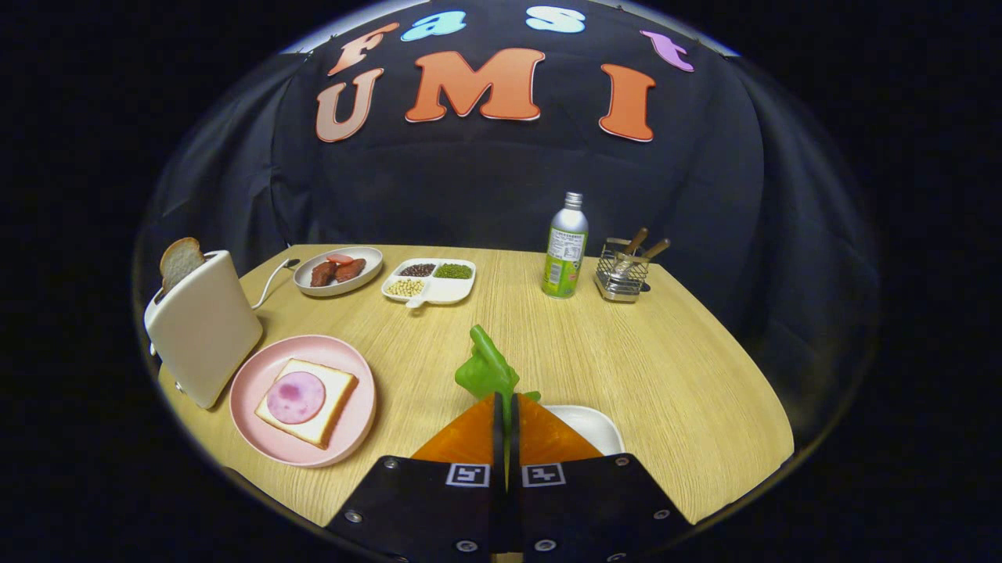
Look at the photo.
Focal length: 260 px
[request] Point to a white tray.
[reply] (595, 426)
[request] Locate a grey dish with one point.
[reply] (337, 270)
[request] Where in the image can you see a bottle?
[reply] (565, 246)
